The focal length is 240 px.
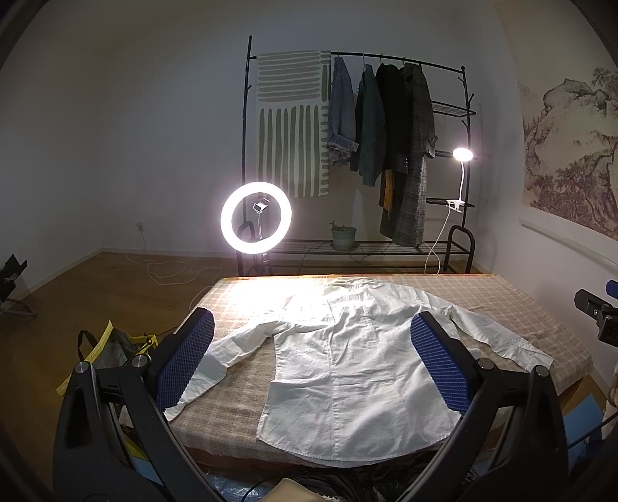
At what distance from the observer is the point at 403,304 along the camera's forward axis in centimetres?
61.5

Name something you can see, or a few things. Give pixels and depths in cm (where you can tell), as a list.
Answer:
- yellow-trimmed bag [108,343]
- white long-sleeved shirt [347,359]: 44.1 cm
- checked tabletop [239,382]: 39.4 cm
- black clothes rack [469,135]: 117.1 cm
- clip lamp [462,154]: 99.0 cm
- ring light [255,217]

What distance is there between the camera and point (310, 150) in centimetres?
125.4

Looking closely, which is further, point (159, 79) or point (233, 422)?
point (159, 79)

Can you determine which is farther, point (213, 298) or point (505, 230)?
point (505, 230)

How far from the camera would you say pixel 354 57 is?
3.583 feet

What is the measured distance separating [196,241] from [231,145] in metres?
0.801

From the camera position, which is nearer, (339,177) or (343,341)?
(343,341)

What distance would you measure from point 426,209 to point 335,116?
3.736 ft

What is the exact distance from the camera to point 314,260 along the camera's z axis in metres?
1.821

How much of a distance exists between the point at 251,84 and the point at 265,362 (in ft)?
4.886

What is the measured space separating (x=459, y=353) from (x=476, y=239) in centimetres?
211.6

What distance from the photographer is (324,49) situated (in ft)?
3.834

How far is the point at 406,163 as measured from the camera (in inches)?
41.44

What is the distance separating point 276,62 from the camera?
3.591 feet

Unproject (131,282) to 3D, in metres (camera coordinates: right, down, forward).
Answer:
(-1.358, 0.290, 1.382)

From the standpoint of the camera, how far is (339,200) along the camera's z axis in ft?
5.812

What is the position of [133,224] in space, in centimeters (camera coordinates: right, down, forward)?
(-165.0, -17.3, 173.2)
